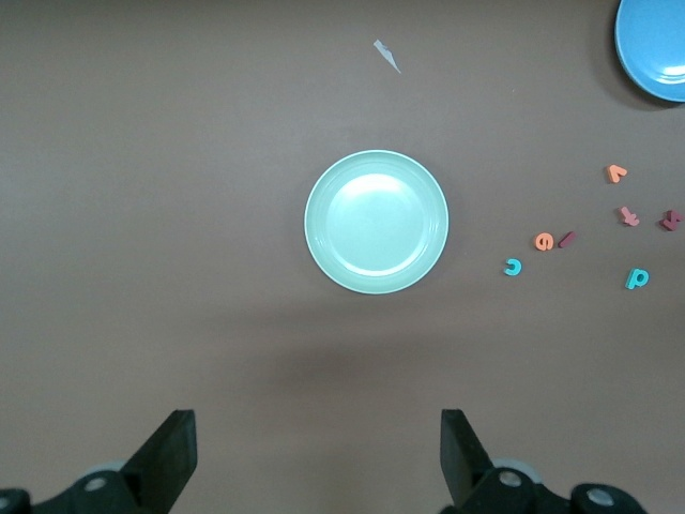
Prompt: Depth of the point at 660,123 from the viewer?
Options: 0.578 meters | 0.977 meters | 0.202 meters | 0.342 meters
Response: 0.578 meters

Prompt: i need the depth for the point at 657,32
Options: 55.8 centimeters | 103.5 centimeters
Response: 55.8 centimeters

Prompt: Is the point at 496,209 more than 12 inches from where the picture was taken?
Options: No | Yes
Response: Yes

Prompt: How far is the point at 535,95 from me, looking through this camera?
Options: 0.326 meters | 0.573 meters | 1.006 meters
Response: 0.573 meters

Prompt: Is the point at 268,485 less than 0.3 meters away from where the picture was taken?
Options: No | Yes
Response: No

